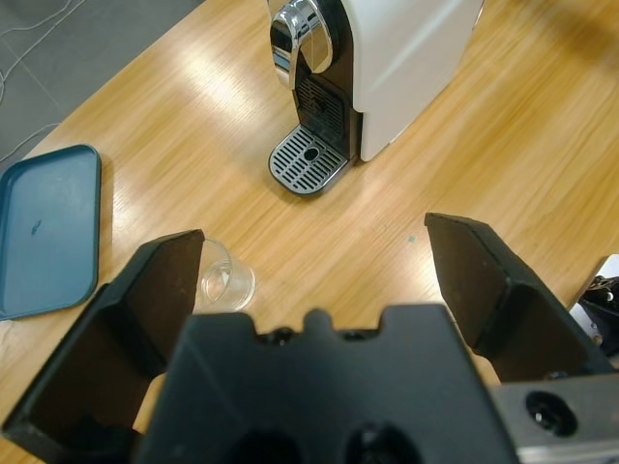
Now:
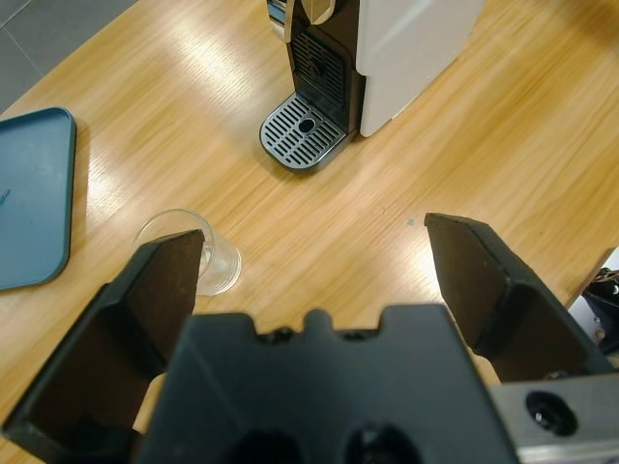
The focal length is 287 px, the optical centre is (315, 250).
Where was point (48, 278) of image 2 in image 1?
[79, 301]
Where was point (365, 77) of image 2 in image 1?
[361, 113]
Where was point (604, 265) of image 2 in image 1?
[599, 273]
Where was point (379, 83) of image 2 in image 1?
[375, 114]
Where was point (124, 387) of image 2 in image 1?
on the gripper
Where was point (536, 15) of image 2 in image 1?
[523, 39]
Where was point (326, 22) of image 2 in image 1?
[326, 71]
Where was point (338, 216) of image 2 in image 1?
[344, 235]
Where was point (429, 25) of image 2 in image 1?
[419, 62]
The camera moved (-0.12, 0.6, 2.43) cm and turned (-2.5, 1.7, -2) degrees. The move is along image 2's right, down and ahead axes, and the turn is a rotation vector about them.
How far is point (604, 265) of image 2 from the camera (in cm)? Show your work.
Match in image 1: (599, 273)
Lens distortion: too large to triangulate
Estimated depth: about 28.2 cm
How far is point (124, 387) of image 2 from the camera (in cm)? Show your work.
Match in image 1: it moves with the camera, so can't triangulate
Estimated depth: about 7.7 cm
